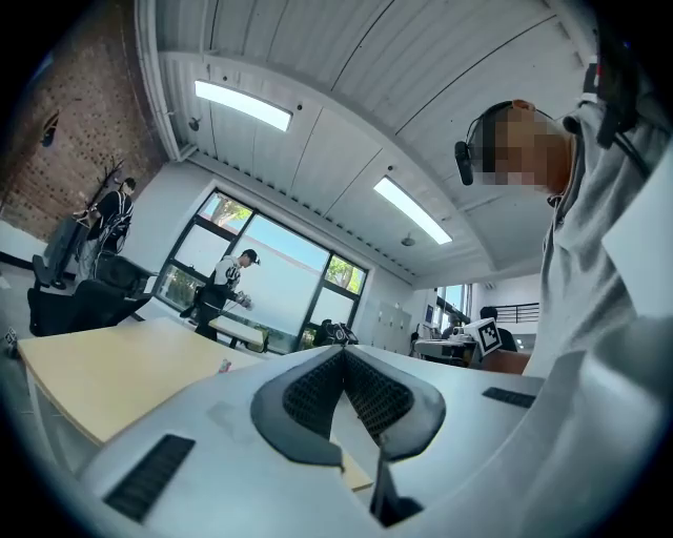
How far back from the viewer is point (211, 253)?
2308 mm

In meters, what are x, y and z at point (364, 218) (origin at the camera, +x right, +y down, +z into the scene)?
(0.409, -0.825, 2.547)

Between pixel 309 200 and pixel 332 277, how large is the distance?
1.593 meters

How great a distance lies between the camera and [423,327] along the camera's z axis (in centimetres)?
342.4

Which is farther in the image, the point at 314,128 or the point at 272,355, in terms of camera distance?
the point at 272,355

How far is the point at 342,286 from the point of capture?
335.0 cm

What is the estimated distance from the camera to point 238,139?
66.79 inches

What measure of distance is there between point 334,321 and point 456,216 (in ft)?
8.929

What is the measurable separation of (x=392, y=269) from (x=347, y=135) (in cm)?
278.9

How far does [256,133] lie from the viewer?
1586 mm

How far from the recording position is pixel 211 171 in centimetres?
216.9

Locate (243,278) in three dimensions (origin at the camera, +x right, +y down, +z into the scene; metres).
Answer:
(-1.699, 0.200, 2.552)

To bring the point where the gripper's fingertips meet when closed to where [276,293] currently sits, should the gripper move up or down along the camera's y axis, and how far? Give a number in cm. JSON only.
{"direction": "down", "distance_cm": 42.4}

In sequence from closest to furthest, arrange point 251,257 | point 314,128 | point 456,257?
1. point 314,128
2. point 251,257
3. point 456,257

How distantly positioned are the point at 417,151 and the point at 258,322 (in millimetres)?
3331

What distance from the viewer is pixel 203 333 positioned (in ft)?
4.353

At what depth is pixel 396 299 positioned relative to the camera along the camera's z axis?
11.571 feet

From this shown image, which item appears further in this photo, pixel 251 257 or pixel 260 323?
pixel 260 323

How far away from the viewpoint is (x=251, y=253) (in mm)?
1945

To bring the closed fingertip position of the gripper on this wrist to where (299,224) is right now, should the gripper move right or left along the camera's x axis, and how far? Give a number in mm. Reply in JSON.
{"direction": "left", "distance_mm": 751}

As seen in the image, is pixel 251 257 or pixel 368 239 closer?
pixel 251 257

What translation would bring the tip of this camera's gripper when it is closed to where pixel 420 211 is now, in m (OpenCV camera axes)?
(0.878, -0.673, 1.480)

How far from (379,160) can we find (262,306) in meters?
2.835

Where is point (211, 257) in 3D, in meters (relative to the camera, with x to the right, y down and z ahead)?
(-2.195, -0.168, 2.298)

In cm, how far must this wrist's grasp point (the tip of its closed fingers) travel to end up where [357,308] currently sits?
336.4

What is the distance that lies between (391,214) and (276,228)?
216.0 cm

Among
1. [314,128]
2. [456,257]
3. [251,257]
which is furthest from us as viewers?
[456,257]
